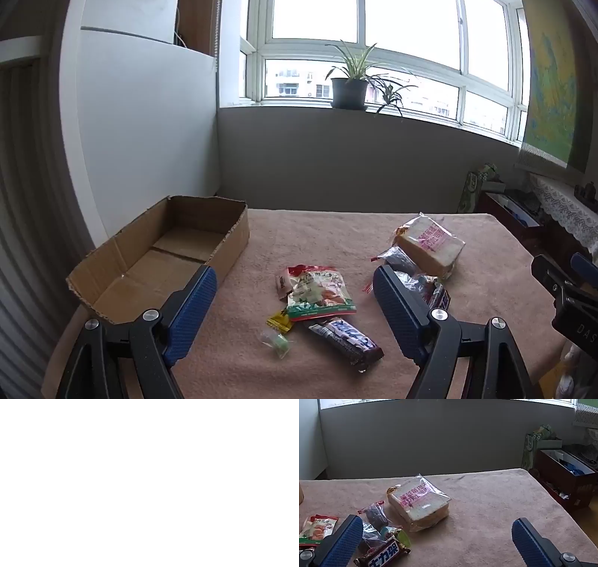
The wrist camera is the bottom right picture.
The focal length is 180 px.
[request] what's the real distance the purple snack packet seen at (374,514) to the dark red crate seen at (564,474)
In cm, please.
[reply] 72.2 cm
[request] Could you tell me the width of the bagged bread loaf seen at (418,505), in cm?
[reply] 9.6 cm
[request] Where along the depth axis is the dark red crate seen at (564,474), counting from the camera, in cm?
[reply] 61.7 cm
